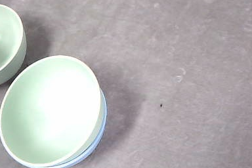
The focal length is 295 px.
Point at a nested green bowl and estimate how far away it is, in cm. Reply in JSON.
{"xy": [50, 110], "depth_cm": 40.9}
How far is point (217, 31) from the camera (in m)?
0.411
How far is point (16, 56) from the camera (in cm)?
41.4
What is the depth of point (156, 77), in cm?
40.5
